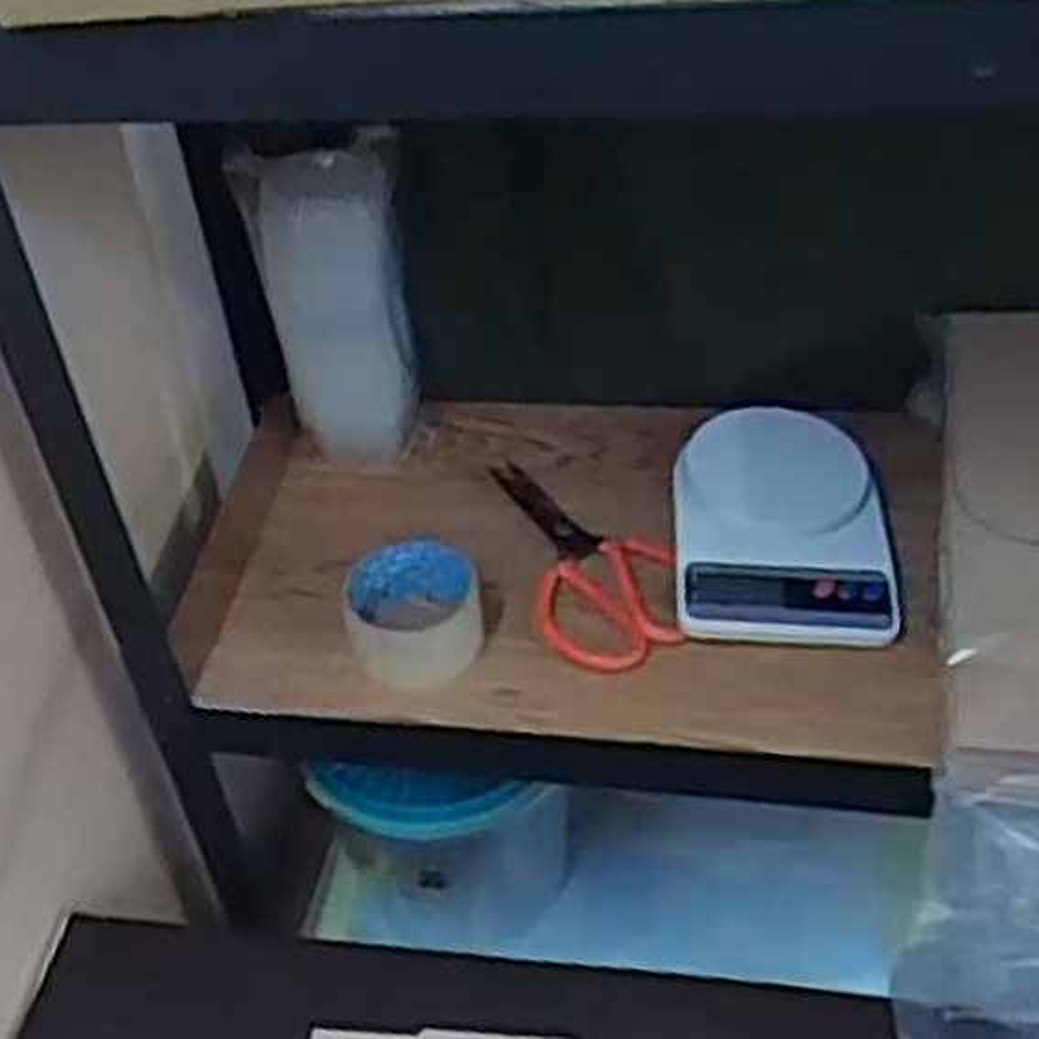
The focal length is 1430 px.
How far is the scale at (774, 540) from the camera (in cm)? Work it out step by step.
Opposite edges: (786, 407), (786, 644)
True size ≈ 15.0 cm
Apparent size = 644 - 407 = 237 px
Distance from the camera = focal length × true size / apparent size = 1430 × 15.0 / 237 = 90.5 cm
